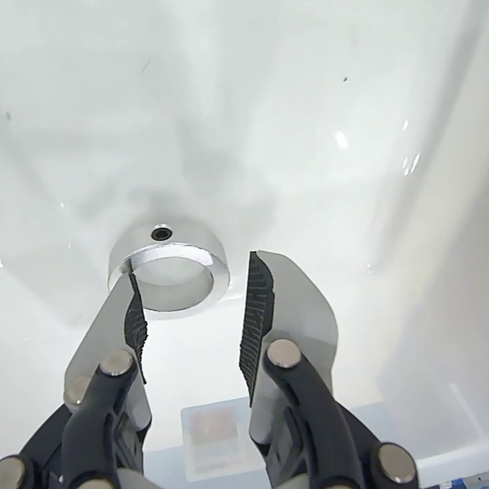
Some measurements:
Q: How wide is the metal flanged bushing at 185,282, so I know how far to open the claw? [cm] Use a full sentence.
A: Width-wise, the metal flanged bushing at 185,282 comes in at 4.6 centimeters.
